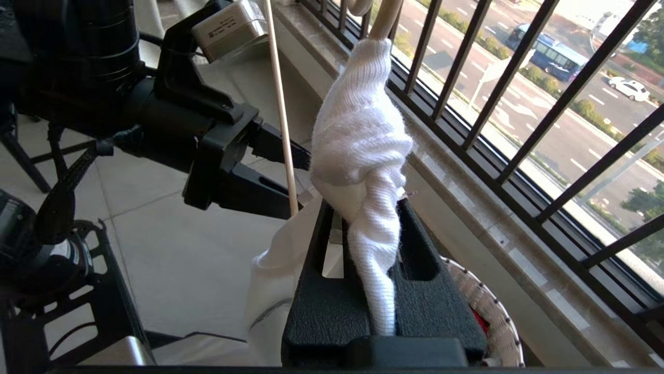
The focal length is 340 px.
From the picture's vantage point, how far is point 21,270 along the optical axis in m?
0.435

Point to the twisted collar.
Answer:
(358,135)

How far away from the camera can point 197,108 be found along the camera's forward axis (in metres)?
0.241
